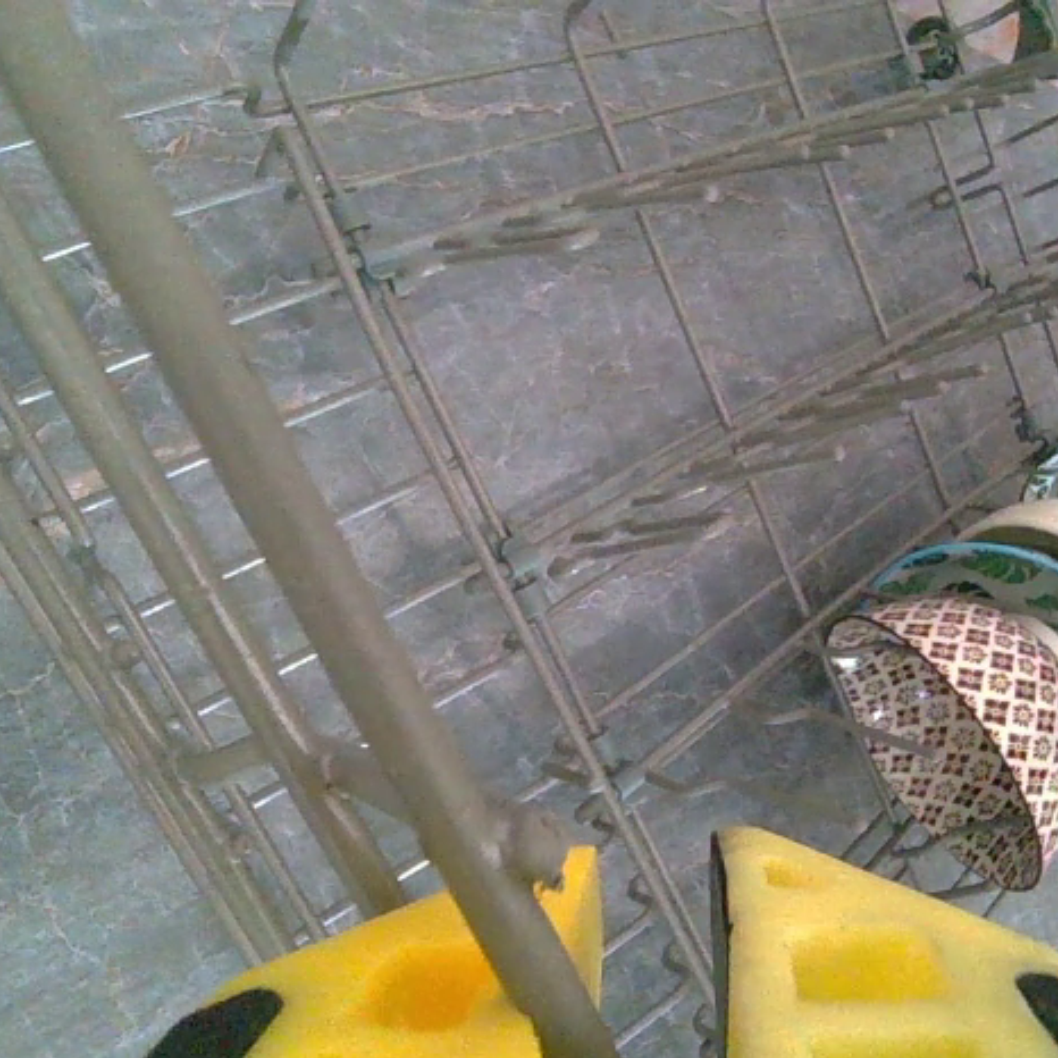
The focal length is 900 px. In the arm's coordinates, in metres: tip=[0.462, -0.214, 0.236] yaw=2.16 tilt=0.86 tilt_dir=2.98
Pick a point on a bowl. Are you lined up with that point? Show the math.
Bowl: at (954, 675)
Where the gripper would land, going straight down: (226, 750)
Error right in the picture ≈ 0.191 m
Error up in the picture ≈ 0.019 m
Picture right, in the arm's axes = (cos(yaw), sin(yaw)) = (cos(2.16), sin(2.16)) = (-0.556, 0.831)
Picture up, in the arm's axes = (-sin(yaw), cos(yaw)) = (-0.831, -0.556)
Move = error right × picture right + error up × picture up = 0.191 × (-0.556, 0.831) + 0.019 × (-0.831, -0.556) = (-0.122, 0.148) m
New position = tip + move = (0.462, -0.214) + (-0.122, 0.148) = (0.340, -0.066) m
Distance to move = √((-0.122)² + 0.148²) = 0.192 m
Lined up (within 0.02 m)? 0.192 ≥ 0.02, so no
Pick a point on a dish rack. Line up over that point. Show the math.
Dish rack: at (829, 364)
Where the gripper would land, going straight down: (226, 750)
Error right in the picture ≈ 0.261 m
Error up in the picture ≈ 0.169 m
Picture right, in the arm's axes = (cos(yaw), sin(yaw)) = (cos(2.16), sin(2.16)) = (-0.556, 0.831)
Picture up, in the arm's axes = (-sin(yaw), cos(yaw)) = (-0.831, -0.556)
Move = error right × picture right + error up × picture up = 0.261 × (-0.556, 0.831) + 0.169 × (-0.831, -0.556) = (-0.286, 0.123) m
New position = tip + move = (0.462, -0.214) + (-0.286, 0.123) = (0.176, -0.091) m
Distance to move = √((-0.286)² + 0.123²) = 0.311 m
Lined up before moving (within 0.02 m)? 0.311 ≥ 0.02, so no
